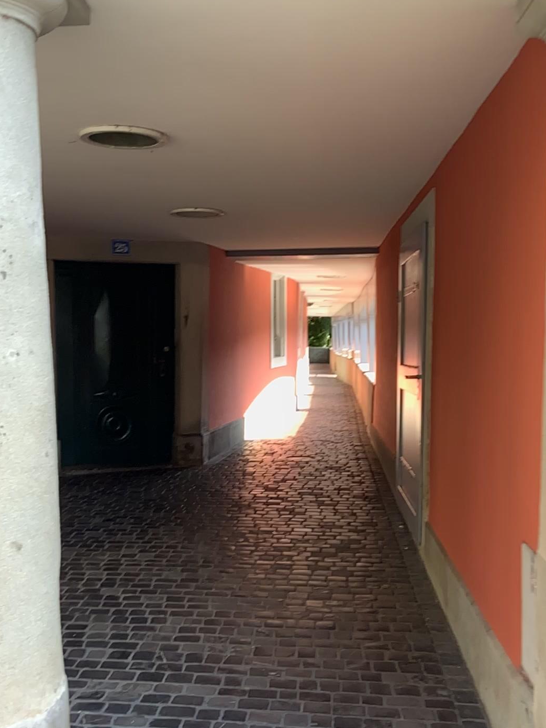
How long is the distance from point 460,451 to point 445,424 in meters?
0.43

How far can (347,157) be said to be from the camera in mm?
4112

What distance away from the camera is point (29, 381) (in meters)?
1.98

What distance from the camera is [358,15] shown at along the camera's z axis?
2298 millimetres

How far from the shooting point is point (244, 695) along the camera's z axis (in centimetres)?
298

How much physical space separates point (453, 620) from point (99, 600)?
165cm

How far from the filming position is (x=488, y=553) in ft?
9.75

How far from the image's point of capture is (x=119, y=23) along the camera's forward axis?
2.32m

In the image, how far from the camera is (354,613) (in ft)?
12.6

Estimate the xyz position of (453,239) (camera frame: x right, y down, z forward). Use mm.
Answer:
(829, -571, 3896)

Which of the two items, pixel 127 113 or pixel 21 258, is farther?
pixel 127 113

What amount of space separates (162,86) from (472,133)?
1.28m

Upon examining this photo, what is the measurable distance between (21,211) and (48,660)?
1098 mm

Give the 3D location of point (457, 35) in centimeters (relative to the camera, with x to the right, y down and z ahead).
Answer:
(53, -94, 245)

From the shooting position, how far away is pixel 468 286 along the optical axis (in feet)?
11.7

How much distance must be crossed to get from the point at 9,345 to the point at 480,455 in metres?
1.97

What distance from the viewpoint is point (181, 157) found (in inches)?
161

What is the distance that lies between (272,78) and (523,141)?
0.85 metres

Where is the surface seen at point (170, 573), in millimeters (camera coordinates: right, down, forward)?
(-544, 1111, 4363)
